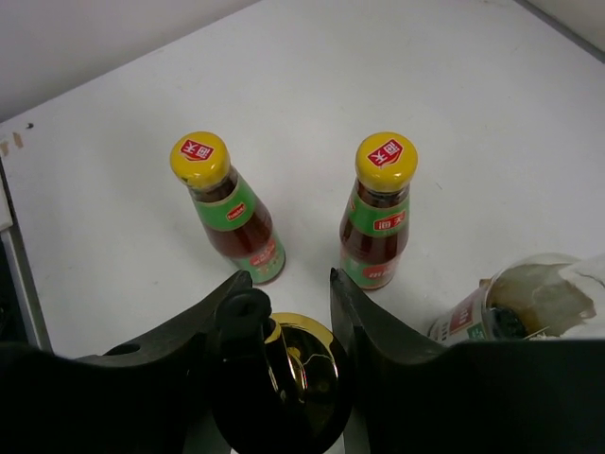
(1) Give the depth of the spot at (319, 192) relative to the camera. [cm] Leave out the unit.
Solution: 40.9
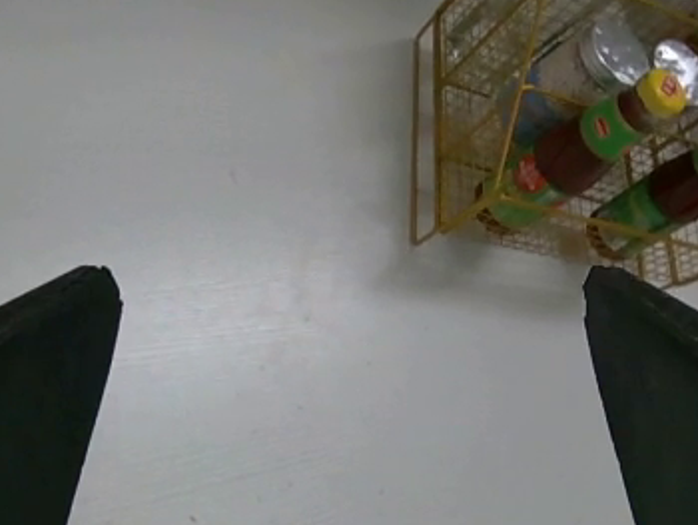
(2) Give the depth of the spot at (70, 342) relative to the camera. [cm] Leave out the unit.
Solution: 13.2
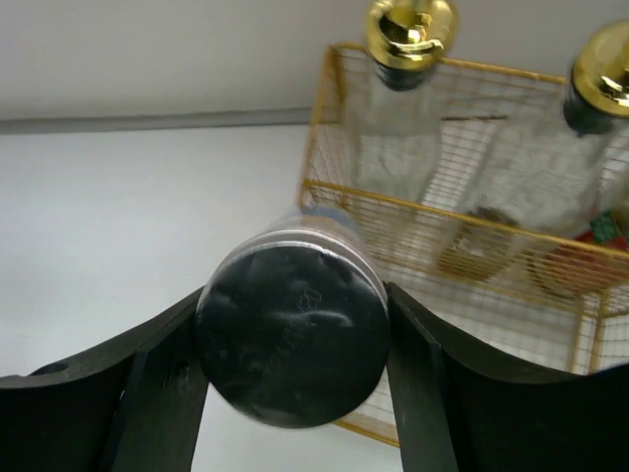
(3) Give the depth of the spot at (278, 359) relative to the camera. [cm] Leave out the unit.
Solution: 10.9
